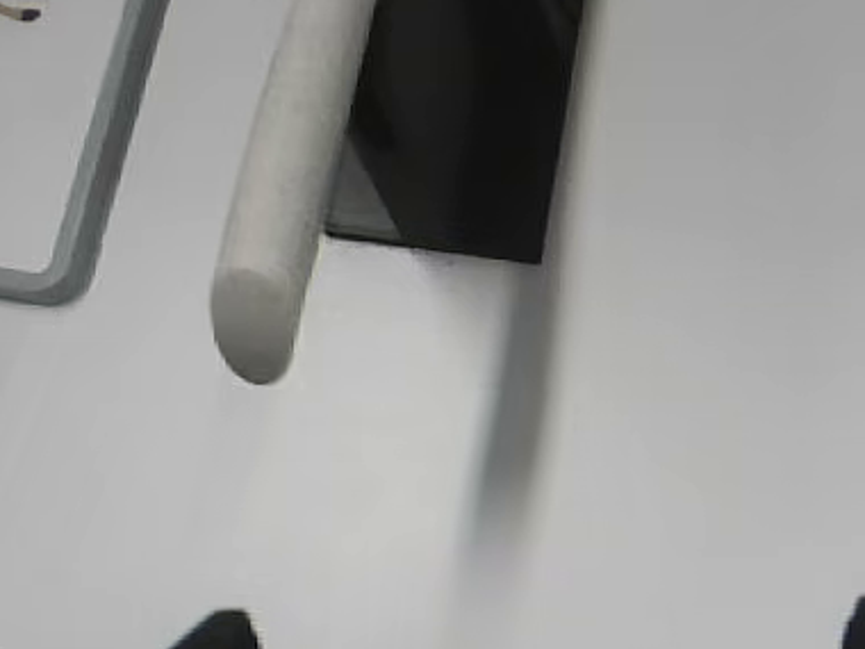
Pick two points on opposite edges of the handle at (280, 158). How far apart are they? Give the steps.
Physical size ≈ 2.0 cm
Endpoints: (245, 150), (336, 173)
Size in pixels = √((336 - 245)² + (173 - 150)²) = 94 px
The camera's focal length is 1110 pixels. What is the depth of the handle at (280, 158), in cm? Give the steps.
Distance = focal length × physical size / size in pixels = 1110 × 2.0 / 94 = 23.6 cm
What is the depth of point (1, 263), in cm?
40.0
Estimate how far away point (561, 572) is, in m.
0.371
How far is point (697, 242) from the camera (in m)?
0.389
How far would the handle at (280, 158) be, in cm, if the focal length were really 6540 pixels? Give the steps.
Distance = focal length × physical size / size in pixels = 6540 × 2.0 / 94 = 139.1 cm
